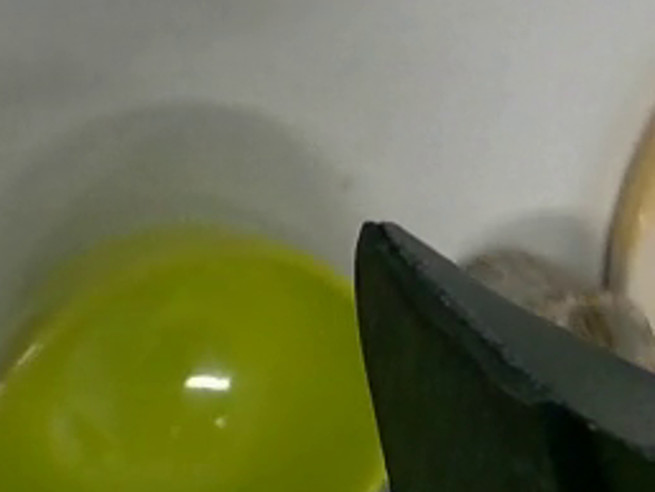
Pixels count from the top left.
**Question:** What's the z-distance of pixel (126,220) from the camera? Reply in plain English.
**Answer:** Roughly 27.1 cm.

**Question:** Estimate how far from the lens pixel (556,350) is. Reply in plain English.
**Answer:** About 10.0 cm.

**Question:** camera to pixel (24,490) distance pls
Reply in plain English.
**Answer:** Pixel (24,490) sits about 25.0 cm away.

